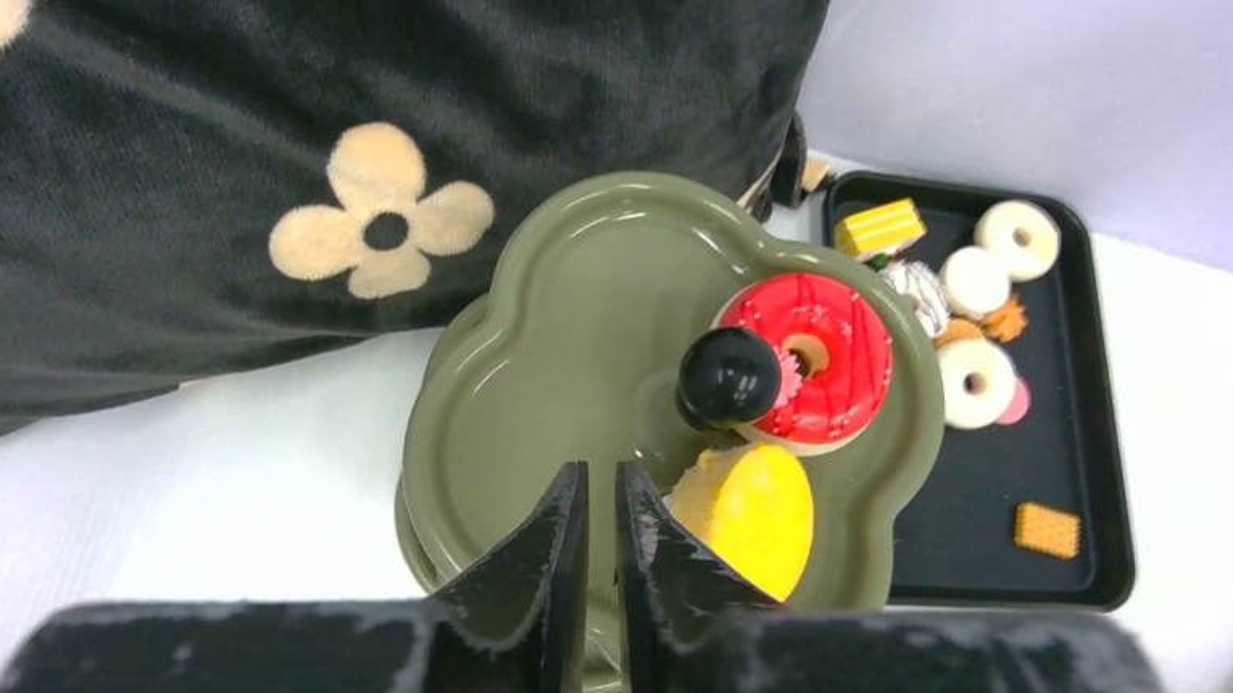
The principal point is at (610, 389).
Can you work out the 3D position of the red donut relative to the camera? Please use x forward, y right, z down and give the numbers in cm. (25.7, 7.0, -2.9)
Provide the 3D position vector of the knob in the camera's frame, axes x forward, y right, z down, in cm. (20.1, 3.4, -0.7)
